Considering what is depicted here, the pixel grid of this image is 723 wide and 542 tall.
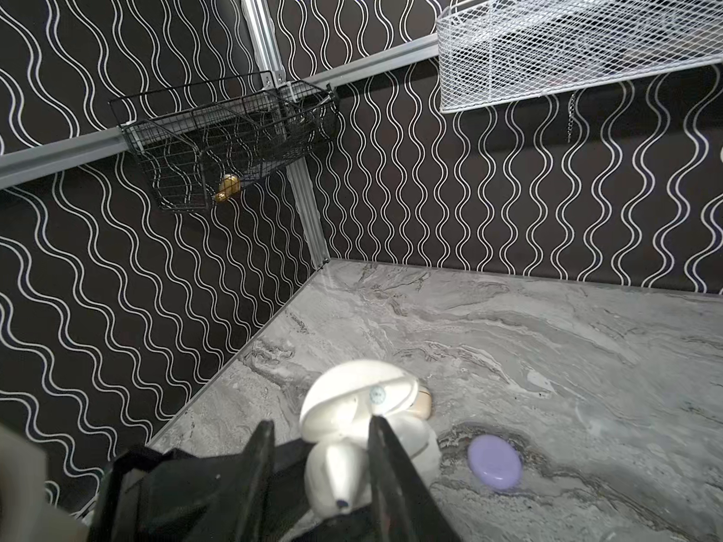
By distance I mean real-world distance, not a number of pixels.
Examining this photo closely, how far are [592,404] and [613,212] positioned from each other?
304 millimetres

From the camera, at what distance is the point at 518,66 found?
1.261ft

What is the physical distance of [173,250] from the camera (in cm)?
48.9

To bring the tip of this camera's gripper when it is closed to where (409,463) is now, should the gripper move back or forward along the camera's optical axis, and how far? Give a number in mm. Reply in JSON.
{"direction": "back", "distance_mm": 18}

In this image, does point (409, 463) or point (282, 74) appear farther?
point (282, 74)

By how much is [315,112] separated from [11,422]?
670mm

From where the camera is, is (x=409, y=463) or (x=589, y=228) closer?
(x=409, y=463)

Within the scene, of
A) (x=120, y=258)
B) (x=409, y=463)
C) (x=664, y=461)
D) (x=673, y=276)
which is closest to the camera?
(x=409, y=463)

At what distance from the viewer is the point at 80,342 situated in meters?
0.380

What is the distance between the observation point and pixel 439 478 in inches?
13.80

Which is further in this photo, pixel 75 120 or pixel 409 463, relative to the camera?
pixel 75 120

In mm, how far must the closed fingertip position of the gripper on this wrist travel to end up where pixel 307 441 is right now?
20

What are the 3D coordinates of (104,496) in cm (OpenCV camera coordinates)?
(-10.3, 8.5, 11.0)

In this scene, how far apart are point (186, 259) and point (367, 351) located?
1.165 feet

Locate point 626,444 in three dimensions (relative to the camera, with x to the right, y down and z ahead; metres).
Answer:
(0.270, 0.167, 0.359)

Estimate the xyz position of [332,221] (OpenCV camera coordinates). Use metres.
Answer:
(-0.083, -0.123, 0.803)

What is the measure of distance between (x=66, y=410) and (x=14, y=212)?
0.844 feet

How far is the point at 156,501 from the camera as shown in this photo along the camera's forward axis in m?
0.100

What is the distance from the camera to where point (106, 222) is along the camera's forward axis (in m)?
0.394

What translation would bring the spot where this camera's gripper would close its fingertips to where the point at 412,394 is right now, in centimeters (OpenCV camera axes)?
(3.2, -0.5, 2.3)

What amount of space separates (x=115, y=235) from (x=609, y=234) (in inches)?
30.87

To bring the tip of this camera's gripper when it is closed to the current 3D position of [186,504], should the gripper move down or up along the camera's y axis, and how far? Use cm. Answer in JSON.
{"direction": "down", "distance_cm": 2.7}

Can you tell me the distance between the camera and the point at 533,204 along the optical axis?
584 mm

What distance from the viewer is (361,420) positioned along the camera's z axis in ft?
0.361

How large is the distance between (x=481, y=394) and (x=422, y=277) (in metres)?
0.282

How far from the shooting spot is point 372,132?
0.641 metres

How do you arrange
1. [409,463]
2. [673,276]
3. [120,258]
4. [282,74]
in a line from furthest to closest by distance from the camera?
[282,74], [673,276], [120,258], [409,463]
